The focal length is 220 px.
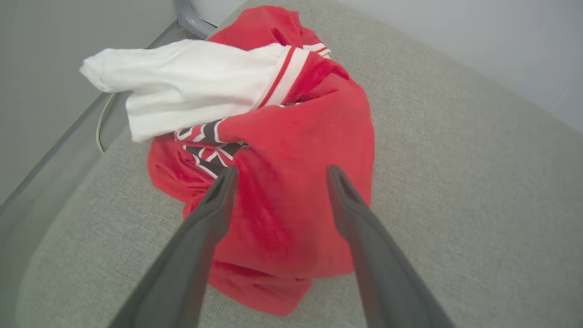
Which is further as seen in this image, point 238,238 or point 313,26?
point 313,26

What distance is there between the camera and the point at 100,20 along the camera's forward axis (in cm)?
42.9

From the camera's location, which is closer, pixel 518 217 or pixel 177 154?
pixel 177 154

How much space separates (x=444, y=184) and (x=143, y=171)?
0.295 m

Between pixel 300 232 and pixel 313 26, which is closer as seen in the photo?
pixel 300 232

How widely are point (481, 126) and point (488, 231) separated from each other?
137 mm

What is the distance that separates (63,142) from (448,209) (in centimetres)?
73.1

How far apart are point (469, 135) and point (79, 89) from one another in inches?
27.99

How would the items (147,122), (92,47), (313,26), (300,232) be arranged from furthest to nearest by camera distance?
(92,47) → (313,26) → (147,122) → (300,232)

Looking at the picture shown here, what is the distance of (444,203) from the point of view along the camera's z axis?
21.8 centimetres

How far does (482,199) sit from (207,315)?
282 millimetres

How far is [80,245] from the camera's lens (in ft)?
0.589

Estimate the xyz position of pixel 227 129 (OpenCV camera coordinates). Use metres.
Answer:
(-0.041, -0.018, 0.148)

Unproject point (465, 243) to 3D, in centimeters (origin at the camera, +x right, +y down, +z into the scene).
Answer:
(16.7, 8.3, 20.5)

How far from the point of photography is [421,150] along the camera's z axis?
24.1 cm

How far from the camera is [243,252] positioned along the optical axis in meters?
0.136

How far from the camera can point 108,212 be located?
0.189m

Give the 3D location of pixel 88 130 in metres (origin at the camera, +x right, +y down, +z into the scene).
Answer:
(-0.477, -0.062, 0.513)

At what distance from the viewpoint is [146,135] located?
17.6 centimetres

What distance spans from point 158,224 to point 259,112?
13.1cm

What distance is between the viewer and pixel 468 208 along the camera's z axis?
0.725 ft

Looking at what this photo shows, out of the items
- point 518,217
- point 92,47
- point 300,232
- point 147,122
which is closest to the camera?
point 300,232

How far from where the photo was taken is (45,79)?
1.280ft
